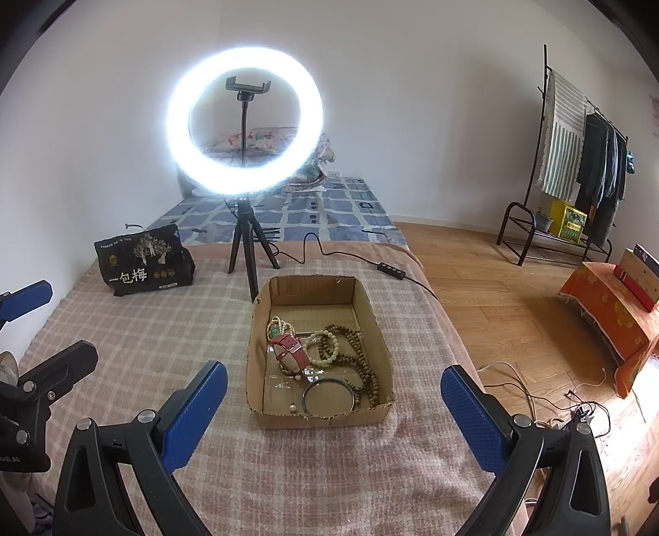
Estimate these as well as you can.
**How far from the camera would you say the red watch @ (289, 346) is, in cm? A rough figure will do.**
32 centimeters

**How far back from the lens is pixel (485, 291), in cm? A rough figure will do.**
115 centimeters

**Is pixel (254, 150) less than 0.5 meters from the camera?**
no

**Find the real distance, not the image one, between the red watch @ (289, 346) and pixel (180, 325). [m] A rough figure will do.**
0.24 meters

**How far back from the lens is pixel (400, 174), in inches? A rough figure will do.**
67 inches

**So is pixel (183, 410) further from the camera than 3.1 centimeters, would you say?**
yes

